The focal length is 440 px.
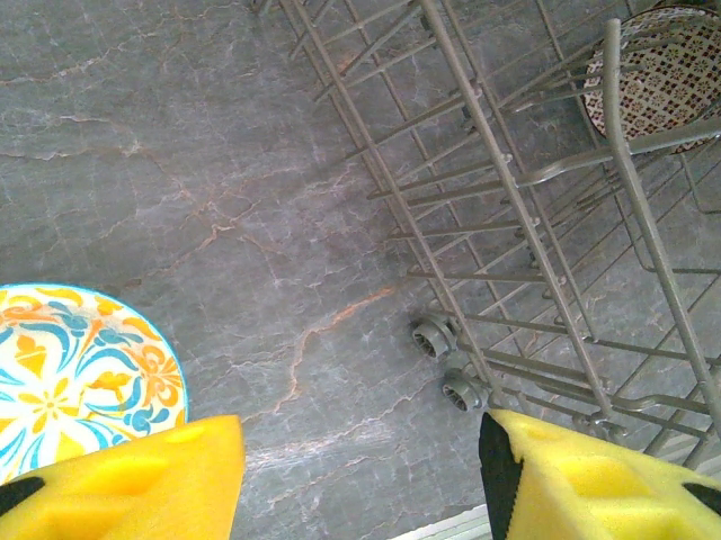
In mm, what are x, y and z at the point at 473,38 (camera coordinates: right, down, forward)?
(100, -197, 372)

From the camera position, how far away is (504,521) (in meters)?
0.080

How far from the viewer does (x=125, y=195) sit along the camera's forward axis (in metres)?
0.264

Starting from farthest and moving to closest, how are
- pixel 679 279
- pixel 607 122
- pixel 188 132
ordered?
pixel 679 279, pixel 188 132, pixel 607 122

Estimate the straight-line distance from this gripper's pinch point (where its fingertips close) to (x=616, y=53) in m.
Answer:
0.135

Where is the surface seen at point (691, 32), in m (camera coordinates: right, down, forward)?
(0.271, -0.193, 0.354)

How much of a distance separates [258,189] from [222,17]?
0.373 feet

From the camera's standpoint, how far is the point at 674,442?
47.9 cm

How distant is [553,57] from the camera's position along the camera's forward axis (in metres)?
0.411

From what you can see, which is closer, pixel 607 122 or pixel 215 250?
pixel 607 122

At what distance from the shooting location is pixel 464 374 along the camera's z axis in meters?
0.330

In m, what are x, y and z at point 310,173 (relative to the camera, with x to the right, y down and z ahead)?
(-0.031, -0.069, 0.312)

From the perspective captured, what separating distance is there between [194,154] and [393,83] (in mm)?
161

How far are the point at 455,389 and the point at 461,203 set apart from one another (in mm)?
150

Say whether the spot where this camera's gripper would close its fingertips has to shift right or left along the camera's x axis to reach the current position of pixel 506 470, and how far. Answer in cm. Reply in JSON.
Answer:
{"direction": "right", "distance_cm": 2.6}

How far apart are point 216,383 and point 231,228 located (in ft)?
0.330

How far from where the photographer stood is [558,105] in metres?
0.413

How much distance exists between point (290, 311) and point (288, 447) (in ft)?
0.310

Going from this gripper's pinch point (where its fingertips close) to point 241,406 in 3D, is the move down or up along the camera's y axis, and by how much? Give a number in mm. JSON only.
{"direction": "down", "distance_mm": 55}

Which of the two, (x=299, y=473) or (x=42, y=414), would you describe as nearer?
(x=42, y=414)

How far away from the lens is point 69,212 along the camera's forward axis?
0.252 meters

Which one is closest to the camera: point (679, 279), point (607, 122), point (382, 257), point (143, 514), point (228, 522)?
point (143, 514)

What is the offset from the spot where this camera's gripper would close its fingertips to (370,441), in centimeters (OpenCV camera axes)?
(1.0, 9.3, 23.8)

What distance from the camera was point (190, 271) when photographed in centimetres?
27.9

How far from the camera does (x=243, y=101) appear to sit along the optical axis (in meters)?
0.293

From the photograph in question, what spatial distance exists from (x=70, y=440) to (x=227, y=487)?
0.193m
